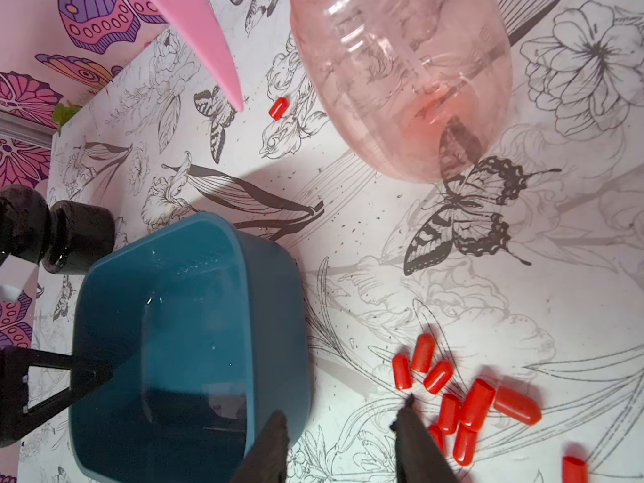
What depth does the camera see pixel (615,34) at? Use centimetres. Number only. 14.3
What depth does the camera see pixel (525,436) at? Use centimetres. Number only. 14.4
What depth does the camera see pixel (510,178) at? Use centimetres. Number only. 16.3
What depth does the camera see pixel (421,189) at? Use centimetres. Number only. 19.2
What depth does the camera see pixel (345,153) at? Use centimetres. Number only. 23.0
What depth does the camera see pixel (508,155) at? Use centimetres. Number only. 16.5
